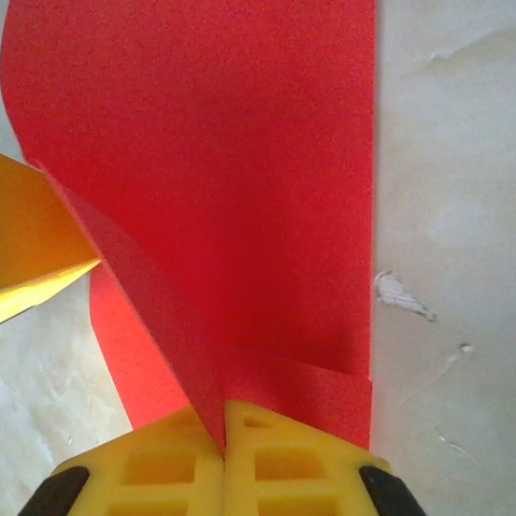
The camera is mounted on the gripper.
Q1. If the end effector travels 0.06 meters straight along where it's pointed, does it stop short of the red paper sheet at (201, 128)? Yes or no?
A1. no

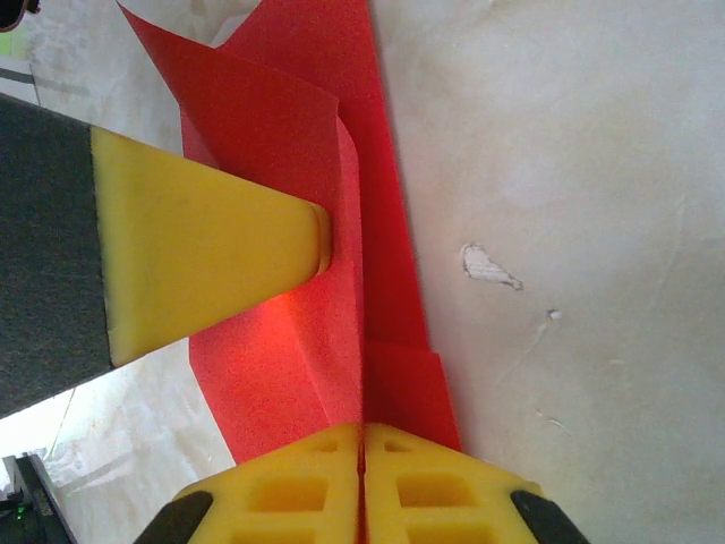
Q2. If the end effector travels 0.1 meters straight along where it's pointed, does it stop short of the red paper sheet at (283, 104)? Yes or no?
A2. no

